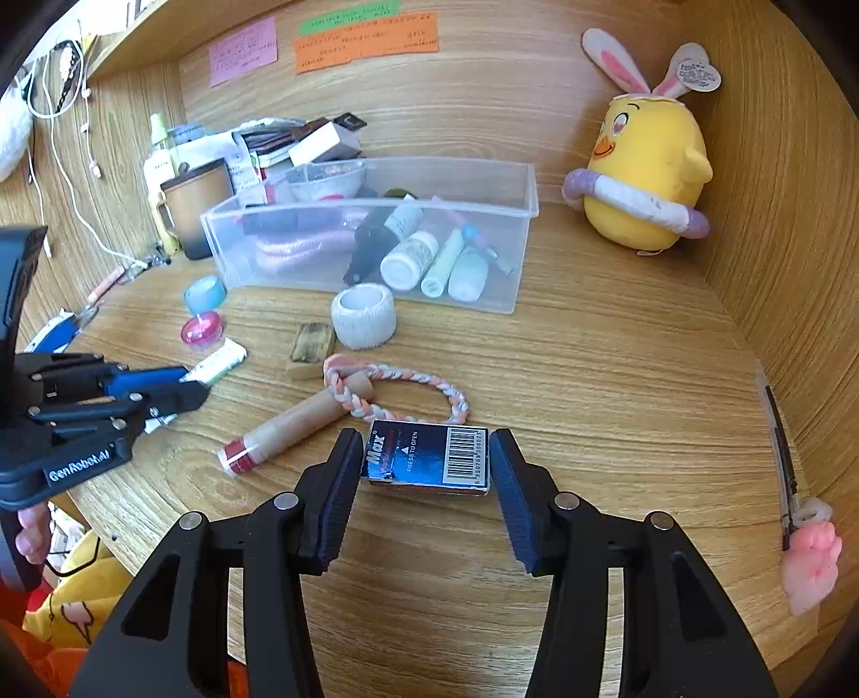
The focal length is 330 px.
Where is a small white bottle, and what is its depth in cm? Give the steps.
Pixel: (407, 262)
Edges: (396, 246), (424, 274)
Apparent span = √((424 − 396)² + (274 − 246)²) = 40 px
Actual span ≈ 2.5 cm
Distance from the camera = focal length × actual span ÷ apparent span = 330 × 2.5 ÷ 40 = 20.6 cm
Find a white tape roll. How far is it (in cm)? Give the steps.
Pixel: (362, 311)
Edges: (332, 321), (394, 310)
Apparent span = √((394 − 332)² + (321 − 310)²) = 63 px
Actual span ≈ 3.7 cm
Distance from the camera = focal length × actual span ÷ apparent span = 330 × 3.7 ÷ 63 = 19.4 cm
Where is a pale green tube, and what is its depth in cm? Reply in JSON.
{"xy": [434, 284], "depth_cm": 21.5}
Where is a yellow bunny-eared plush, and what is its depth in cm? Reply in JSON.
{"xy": [648, 146], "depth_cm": 19.7}
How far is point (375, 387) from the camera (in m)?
0.174
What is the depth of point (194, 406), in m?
0.161
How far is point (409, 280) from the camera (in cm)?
21.7
